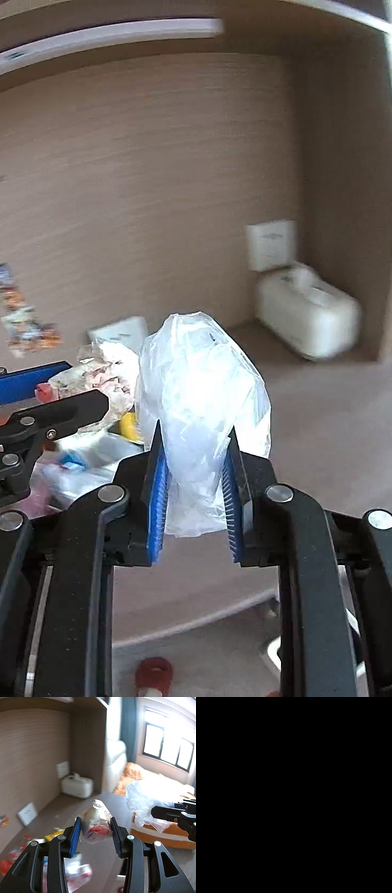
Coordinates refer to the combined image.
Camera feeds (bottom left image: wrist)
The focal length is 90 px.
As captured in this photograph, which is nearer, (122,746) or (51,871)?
(51,871)

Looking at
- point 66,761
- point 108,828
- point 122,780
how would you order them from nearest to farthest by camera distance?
point 108,828
point 66,761
point 122,780

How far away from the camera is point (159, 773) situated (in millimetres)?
2043

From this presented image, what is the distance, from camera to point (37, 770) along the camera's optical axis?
1.081 ft

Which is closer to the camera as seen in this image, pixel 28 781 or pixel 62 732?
pixel 28 781

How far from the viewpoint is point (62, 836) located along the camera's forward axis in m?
0.075

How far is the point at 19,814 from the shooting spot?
0.274m

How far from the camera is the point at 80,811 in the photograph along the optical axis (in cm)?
44.6

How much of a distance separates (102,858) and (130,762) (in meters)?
2.305

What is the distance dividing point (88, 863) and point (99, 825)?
23.6 centimetres

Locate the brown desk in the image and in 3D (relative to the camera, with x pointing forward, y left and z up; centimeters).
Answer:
(109, 855), at (27.0, -4.3, -20.8)

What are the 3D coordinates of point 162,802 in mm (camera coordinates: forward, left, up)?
(107, -90, -10)

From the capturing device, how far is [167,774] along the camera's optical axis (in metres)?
1.948

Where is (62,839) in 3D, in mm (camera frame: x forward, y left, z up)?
(70, 31, -39)

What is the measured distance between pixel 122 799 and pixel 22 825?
1.832 ft

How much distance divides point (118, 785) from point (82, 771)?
0.640 metres

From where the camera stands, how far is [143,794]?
0.113 m

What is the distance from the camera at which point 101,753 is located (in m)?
0.442
